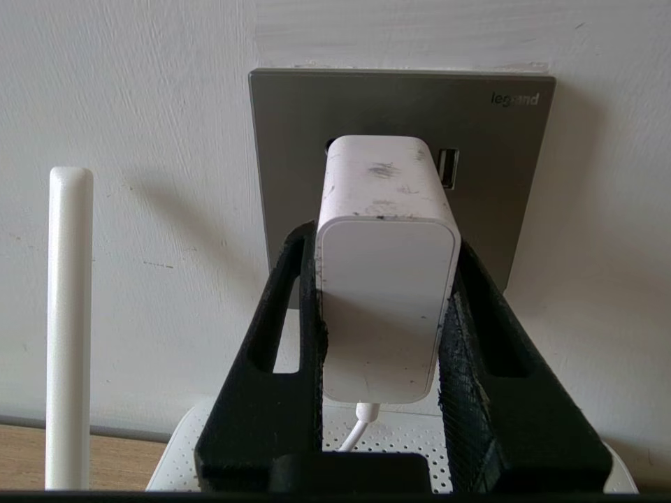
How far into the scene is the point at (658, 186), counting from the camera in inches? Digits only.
5.2
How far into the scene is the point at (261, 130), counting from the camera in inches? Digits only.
5.2
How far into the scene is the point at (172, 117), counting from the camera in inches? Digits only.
5.7
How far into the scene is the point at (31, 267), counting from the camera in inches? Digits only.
7.3
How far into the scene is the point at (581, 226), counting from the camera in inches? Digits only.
5.6
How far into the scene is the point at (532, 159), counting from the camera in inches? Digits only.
5.0
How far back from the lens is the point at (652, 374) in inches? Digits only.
6.6
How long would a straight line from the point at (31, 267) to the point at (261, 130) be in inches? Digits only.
4.9
